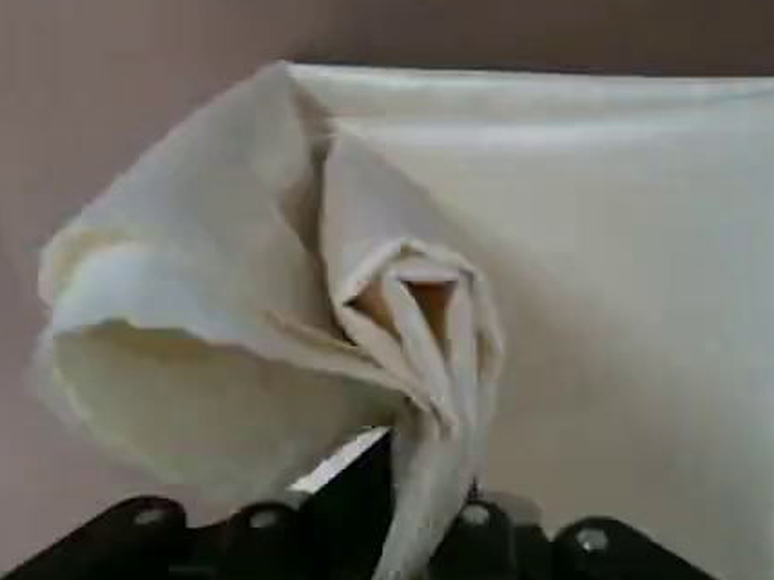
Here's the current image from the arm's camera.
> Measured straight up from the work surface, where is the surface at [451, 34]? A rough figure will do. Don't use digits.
Zero centimetres
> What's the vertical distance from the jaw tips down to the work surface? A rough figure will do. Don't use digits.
Eight centimetres
